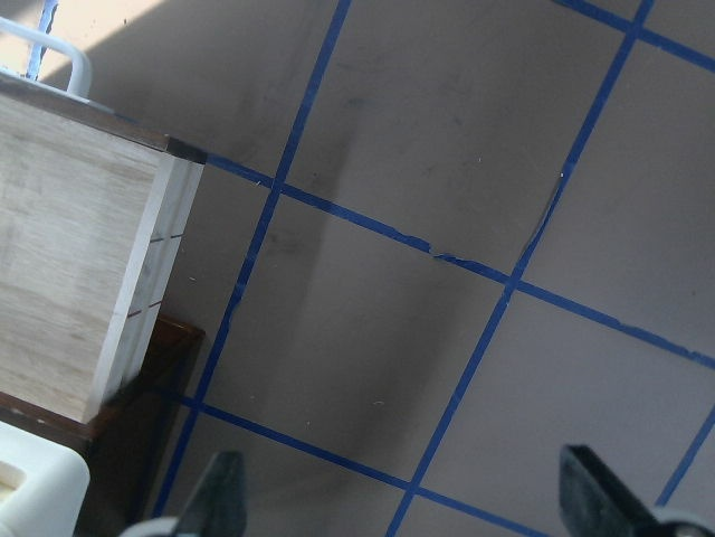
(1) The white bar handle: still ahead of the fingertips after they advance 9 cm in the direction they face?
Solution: Yes.
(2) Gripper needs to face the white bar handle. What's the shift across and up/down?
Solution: 18.9 cm to the left / 16.1 cm up.
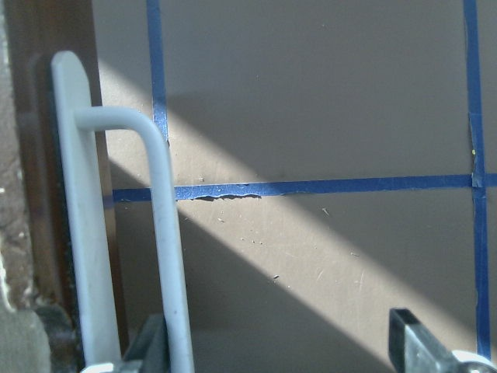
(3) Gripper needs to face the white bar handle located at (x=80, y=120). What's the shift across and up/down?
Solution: 7.0 cm to the left / 8.4 cm up.
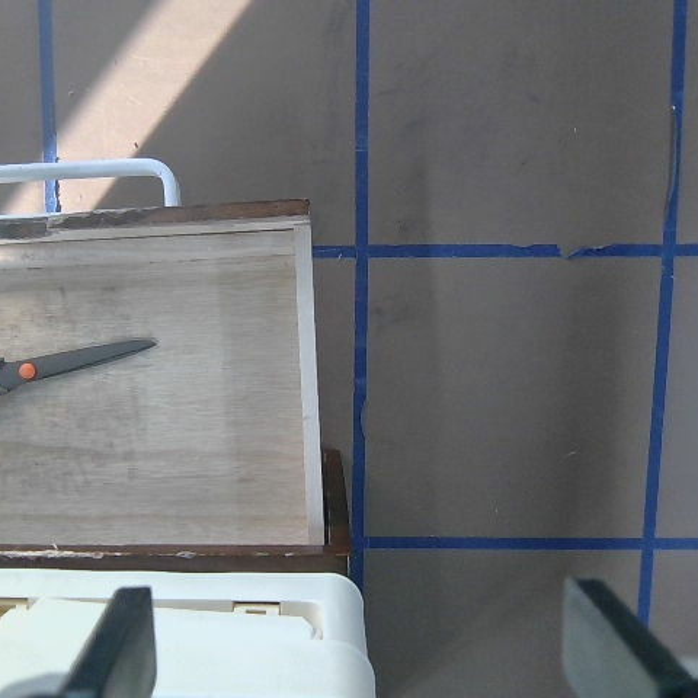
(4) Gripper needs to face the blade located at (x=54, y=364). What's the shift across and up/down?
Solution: 17.0 cm to the left / 2.2 cm up.
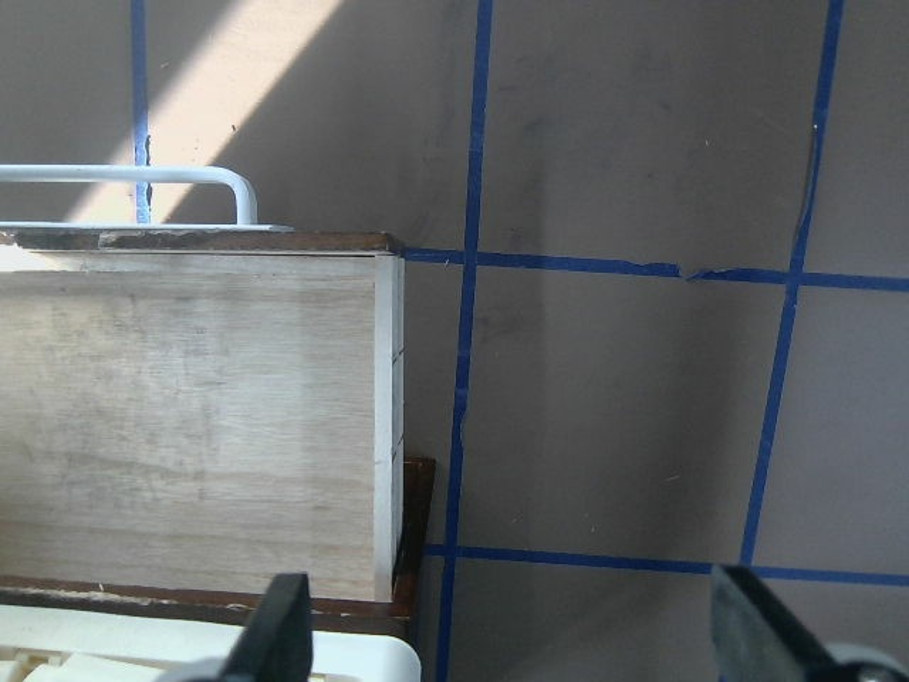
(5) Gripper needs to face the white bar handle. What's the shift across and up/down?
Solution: 24.6 cm to the left / 12.6 cm up.
